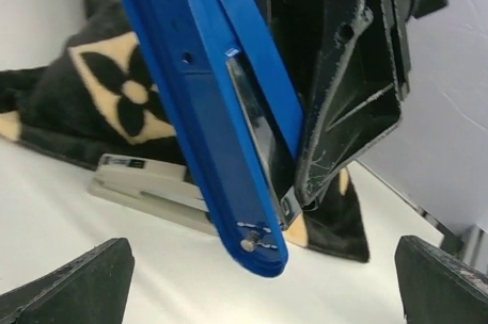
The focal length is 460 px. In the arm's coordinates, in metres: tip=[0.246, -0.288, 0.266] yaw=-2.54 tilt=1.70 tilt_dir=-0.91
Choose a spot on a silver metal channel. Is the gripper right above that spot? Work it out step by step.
Silver metal channel: at (252, 119)
Spot straight below the gripper: below the picture
Gap right in the picture ≈ -0.006 m
Gap up in the picture ≈ 0.065 m
Picture right, in the arm's axes = (cos(yaw), sin(yaw)) = (cos(-2.54), sin(-2.54)) = (-0.824, -0.566)
Picture up, in the arm's axes = (-sin(yaw), cos(yaw)) = (0.566, -0.824)
Move = gap right × picture right + gap up × picture up = -0.006 × (-0.824, -0.566) + 0.065 × (0.566, -0.824) = (0.042, -0.050) m
Goal = tip + move = (0.246, -0.288) + (0.042, -0.050) = (0.288, -0.338) m
Distance to move = √(0.042² + (-0.050)²) = 0.065 m
Lined up (within 0.02 m)? 0.065 ≥ 0.02, so no
